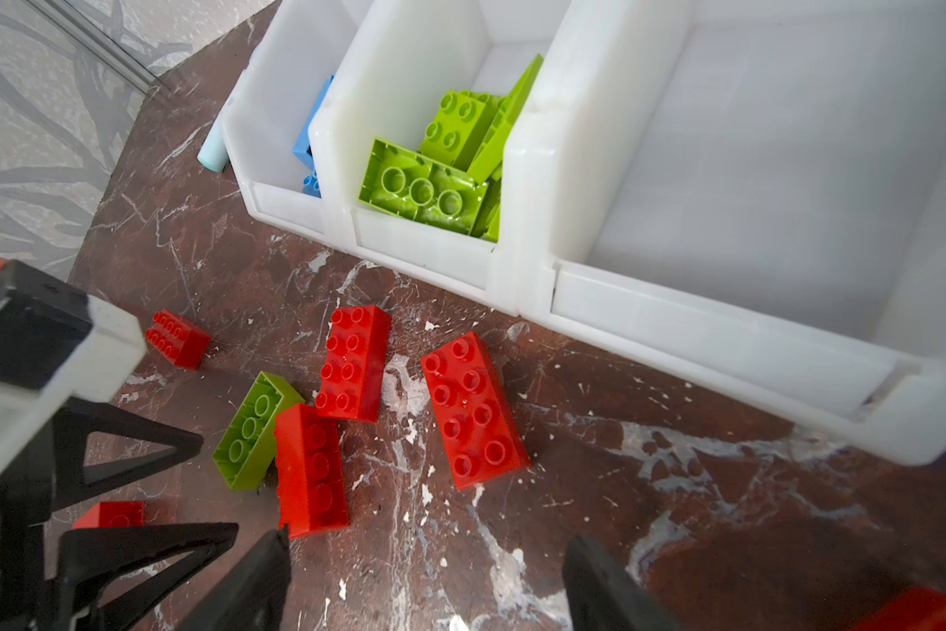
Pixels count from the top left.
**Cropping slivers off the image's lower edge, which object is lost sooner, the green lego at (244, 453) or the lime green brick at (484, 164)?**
the green lego

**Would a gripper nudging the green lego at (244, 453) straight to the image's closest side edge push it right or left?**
left

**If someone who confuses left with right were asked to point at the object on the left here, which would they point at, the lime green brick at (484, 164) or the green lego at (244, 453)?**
the lime green brick

